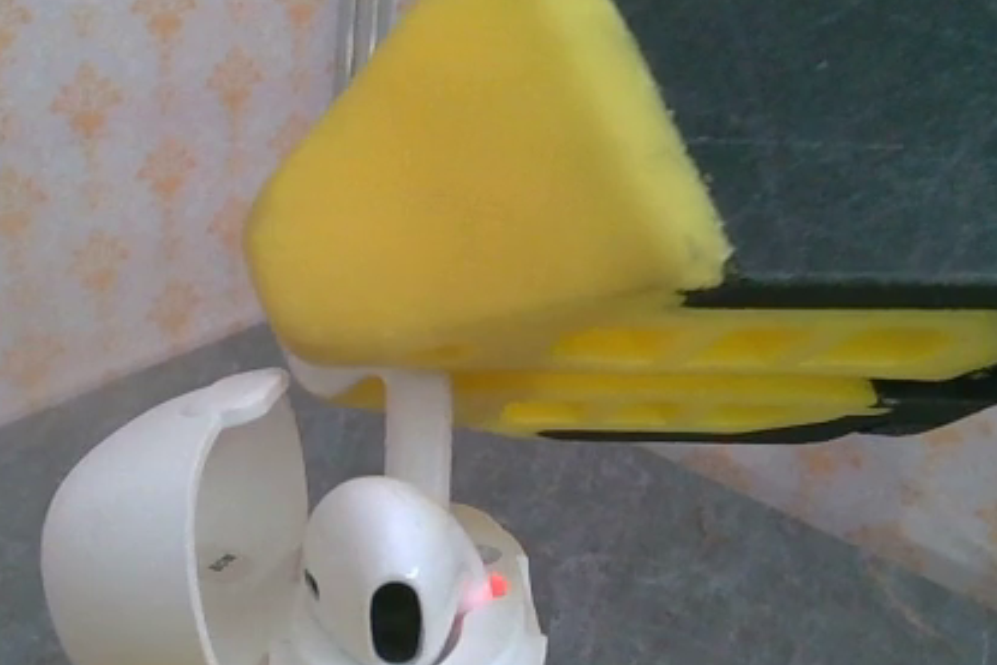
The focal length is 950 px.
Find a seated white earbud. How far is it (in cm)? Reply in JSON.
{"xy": [392, 565], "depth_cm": 6.4}
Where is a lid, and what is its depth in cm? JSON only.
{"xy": [174, 529], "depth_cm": 6.2}
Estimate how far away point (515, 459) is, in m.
0.739
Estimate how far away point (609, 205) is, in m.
0.066
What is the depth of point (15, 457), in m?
0.679
